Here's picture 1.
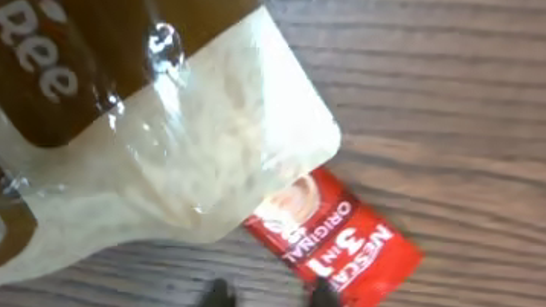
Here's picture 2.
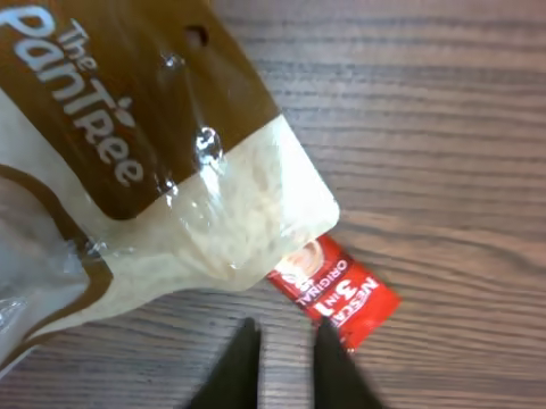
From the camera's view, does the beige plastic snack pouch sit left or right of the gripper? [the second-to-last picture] left
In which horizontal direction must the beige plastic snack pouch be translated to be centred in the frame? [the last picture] right
